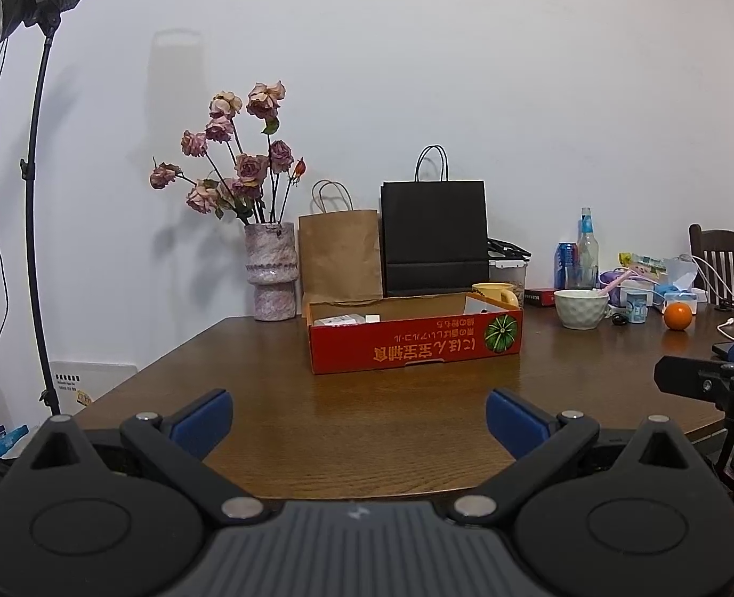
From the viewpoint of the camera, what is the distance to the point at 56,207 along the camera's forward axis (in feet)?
3.32

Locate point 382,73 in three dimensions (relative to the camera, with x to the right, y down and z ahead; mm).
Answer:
(46, -622, 979)

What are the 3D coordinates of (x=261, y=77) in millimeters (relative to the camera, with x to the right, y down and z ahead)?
(-295, -626, 976)

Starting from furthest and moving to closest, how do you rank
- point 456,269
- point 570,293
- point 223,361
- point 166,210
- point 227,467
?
point 166,210 > point 456,269 > point 570,293 > point 223,361 > point 227,467

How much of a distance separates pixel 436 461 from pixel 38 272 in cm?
142.6

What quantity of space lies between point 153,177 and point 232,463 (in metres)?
0.79

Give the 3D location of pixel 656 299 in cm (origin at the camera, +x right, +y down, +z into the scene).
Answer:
(72.2, 0.5, 80.3)

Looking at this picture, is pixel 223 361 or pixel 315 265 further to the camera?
pixel 315 265

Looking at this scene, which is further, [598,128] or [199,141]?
[598,128]

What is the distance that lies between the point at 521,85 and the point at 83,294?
1.50 metres

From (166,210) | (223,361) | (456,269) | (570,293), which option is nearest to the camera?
(223,361)

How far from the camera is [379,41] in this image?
0.96 m

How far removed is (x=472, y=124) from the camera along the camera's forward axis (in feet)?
3.28

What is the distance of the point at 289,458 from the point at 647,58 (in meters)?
1.57

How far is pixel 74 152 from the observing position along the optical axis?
3.247ft

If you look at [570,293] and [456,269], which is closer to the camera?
[570,293]

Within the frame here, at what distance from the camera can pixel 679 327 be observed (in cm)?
61.7

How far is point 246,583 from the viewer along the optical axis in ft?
0.14

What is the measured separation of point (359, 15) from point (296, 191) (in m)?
0.57

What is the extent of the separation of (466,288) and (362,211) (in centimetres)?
32.0

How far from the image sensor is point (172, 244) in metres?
1.04

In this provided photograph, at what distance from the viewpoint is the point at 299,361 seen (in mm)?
622

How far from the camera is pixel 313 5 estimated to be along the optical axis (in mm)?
942
